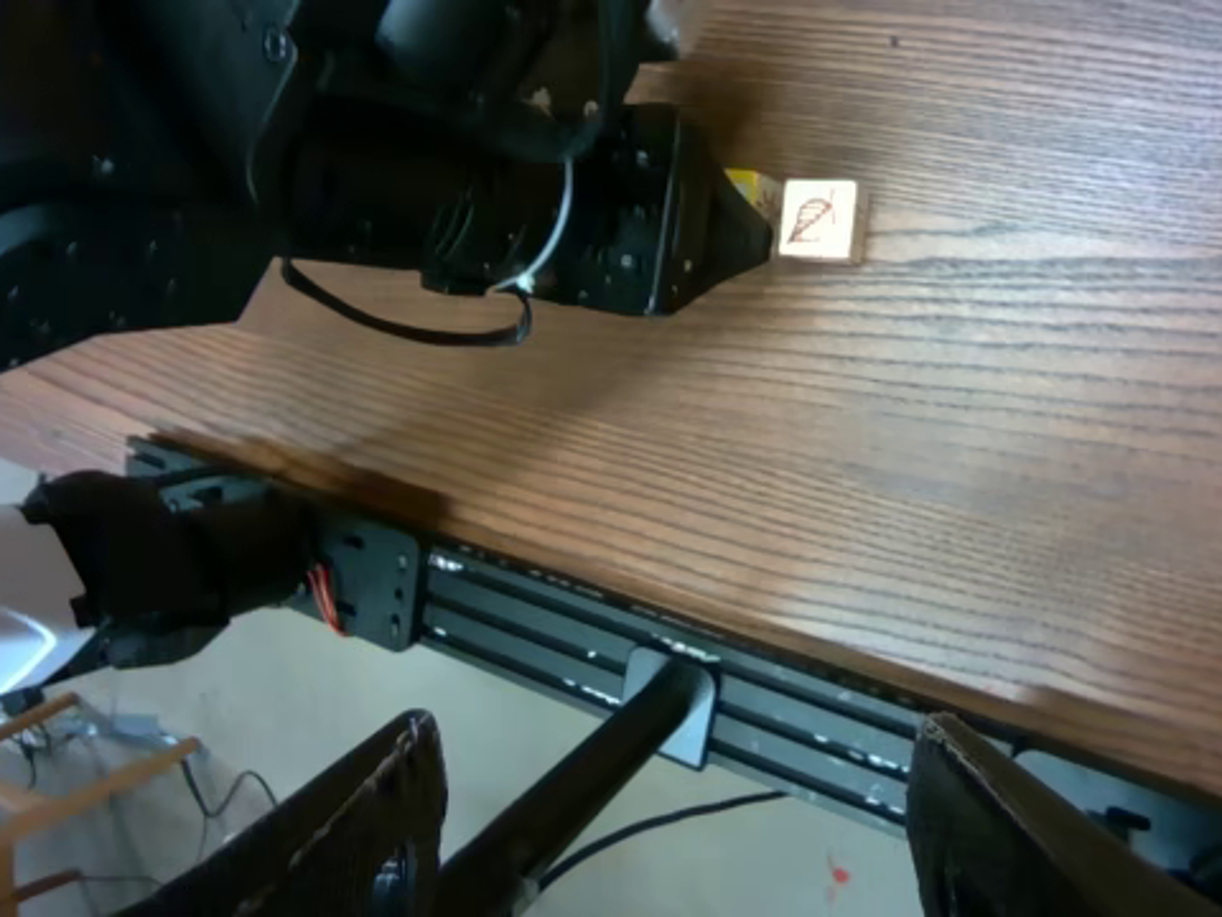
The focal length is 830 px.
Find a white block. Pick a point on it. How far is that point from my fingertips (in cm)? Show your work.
Where the fingertips would meet: pixel (671, 758), depth ≈ 9.5 cm
White block: pixel (823, 202), depth ≈ 33.2 cm
Forward = object depth - fingertip depth = 33.2 - 9.5 = 23.7 cm
Right of the fingertips ≈ 6.1 cm
Down from the fingertips ≈ -13.7 cm
Straight-line distance = sqrt(forward^2 + right^2 + down^2) = sqrt(23.7^2 + 6.1^2 + (-13.7)^2) = 28.0 cm
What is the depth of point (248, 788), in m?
1.768
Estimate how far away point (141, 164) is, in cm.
15.3
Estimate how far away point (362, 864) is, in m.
0.072
